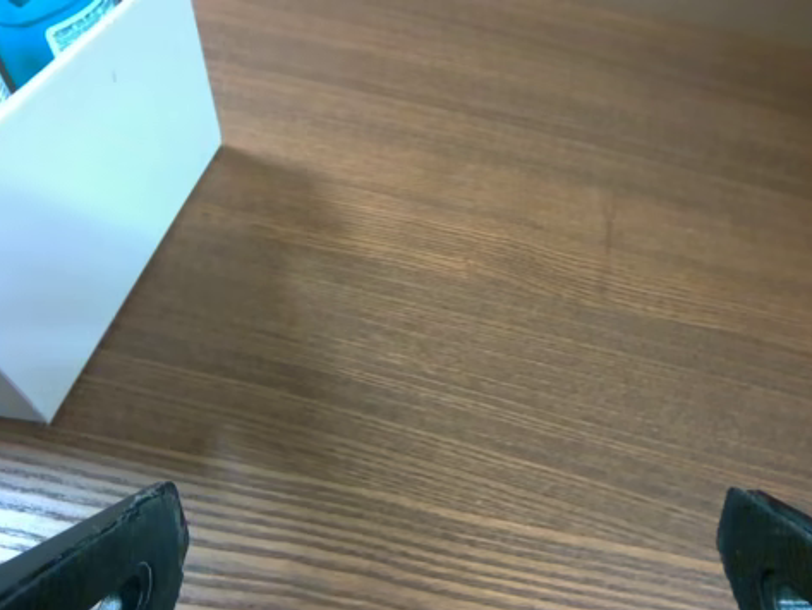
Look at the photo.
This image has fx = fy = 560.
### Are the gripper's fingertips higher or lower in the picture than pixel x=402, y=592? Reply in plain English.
In the picture, the gripper's fingertips appear higher than pixel x=402, y=592.

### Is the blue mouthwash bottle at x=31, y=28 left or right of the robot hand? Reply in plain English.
Left for the blue mouthwash bottle at x=31, y=28.

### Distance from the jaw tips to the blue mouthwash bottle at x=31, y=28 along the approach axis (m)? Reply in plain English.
0.167m or so.

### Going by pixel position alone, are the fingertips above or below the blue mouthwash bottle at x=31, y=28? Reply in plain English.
The fingertips appear below the blue mouthwash bottle at x=31, y=28 in the 2D image.

